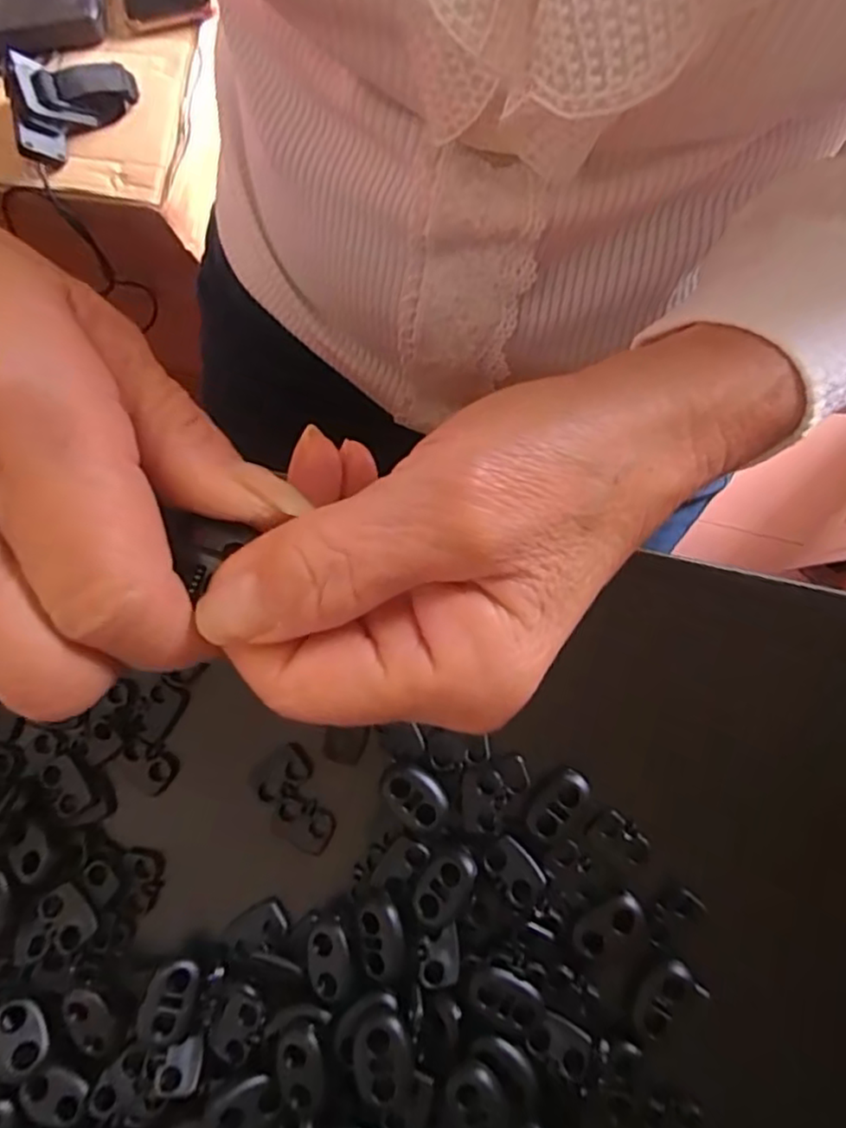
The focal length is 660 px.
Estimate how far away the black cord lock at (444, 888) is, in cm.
18.1
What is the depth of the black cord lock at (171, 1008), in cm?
18.3
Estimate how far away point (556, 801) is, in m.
0.184
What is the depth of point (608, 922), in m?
0.180
